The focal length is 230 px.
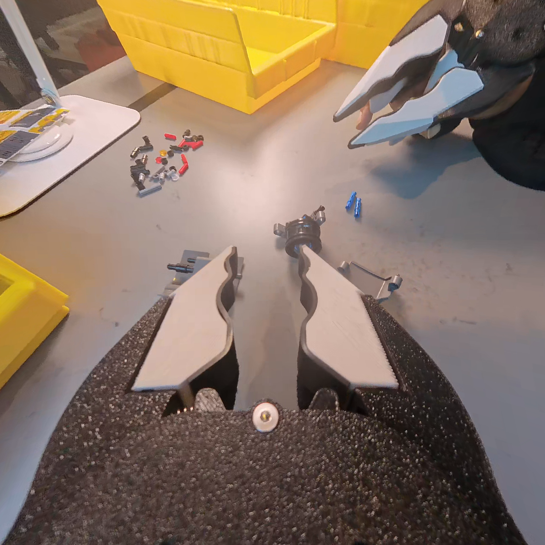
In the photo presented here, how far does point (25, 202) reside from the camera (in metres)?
0.24

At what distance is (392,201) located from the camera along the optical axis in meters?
0.23

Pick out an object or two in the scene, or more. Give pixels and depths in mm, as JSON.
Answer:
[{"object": "black round toy-brick assembly", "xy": [303, 234], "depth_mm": 182}, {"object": "flat grey panel", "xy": [371, 280], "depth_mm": 191}]

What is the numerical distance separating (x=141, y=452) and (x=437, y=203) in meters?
0.29

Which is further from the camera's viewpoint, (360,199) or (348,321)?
(360,199)

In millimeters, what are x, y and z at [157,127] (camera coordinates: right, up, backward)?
(-158, 200, -315)

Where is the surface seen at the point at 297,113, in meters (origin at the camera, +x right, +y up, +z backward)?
(0.036, 0.223, -0.322)

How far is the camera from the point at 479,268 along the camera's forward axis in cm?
19.4

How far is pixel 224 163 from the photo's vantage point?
273 mm

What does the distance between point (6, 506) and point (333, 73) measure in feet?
1.90

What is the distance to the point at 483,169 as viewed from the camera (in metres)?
0.25

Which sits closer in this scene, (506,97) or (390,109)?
(506,97)

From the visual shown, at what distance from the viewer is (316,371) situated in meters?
0.07

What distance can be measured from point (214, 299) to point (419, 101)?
22.6 centimetres

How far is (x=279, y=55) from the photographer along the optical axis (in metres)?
0.29

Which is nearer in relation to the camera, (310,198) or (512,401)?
(512,401)

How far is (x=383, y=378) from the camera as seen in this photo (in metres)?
0.06

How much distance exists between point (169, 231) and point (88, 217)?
90 mm
